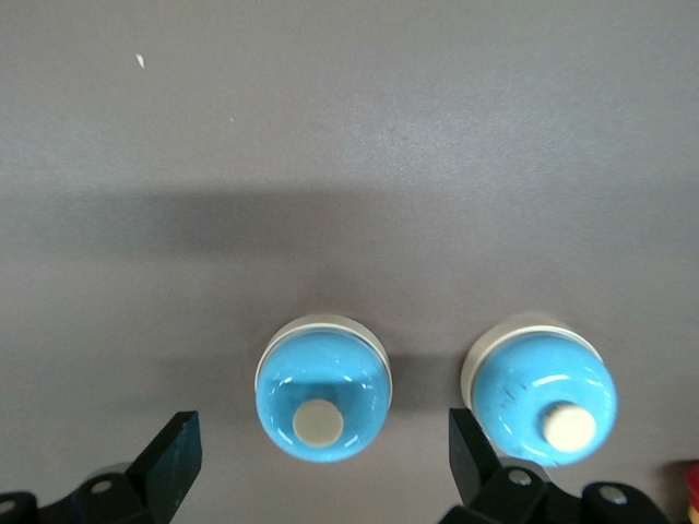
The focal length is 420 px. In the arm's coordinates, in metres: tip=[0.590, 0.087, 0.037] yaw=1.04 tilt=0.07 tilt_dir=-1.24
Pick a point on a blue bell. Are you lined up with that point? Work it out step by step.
Blue bell: pixel (322, 391)
Spot straight below the gripper: (324, 415)
Error right in the picture ~ -0.001 m
Error up in the picture ~ 0.008 m
Picture right, in the arm's axes = (cos(yaw), sin(yaw)) = (cos(1.04), sin(1.04)) = (0.506, 0.862)
Picture up, in the arm's axes = (-sin(yaw), cos(yaw)) = (-0.862, 0.506)
Move = error right * picture right + error up * picture up = -0.001 * (0.506, 0.862) + 0.008 * (-0.862, 0.506) = (-0.007, 0.003) m
Goal = tip + move = (0.590, 0.087) + (-0.007, 0.003) = (0.583, 0.090) m
Distance to move = sqrt((-0.007)**2 + 0.003**2) = 0.008 m
Lined up (within 0.02 m)? 0.008 < 0.02, so yes
